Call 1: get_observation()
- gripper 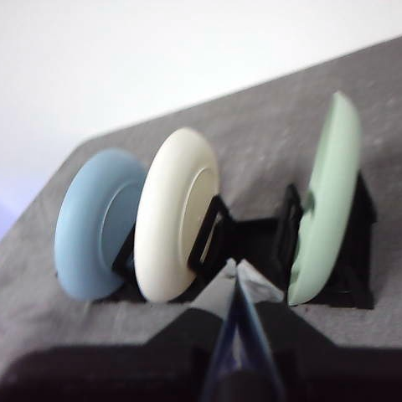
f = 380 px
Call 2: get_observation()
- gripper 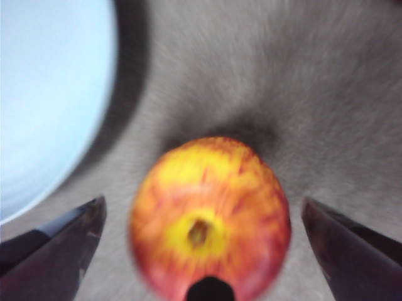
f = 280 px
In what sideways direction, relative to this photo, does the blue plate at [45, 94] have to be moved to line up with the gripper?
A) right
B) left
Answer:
A)
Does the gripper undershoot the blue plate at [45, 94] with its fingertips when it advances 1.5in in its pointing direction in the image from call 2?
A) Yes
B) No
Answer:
A)
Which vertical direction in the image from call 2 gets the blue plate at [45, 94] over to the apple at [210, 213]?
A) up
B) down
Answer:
B)
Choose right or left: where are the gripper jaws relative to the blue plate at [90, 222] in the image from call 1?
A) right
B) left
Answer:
A)
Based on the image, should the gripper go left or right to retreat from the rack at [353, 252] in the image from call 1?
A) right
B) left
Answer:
B)
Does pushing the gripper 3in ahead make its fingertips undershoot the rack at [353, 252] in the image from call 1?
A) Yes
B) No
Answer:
A)
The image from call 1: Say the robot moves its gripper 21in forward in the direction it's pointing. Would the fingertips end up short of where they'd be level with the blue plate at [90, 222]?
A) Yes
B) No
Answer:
B)
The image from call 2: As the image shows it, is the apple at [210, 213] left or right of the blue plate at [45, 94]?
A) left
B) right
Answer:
B)
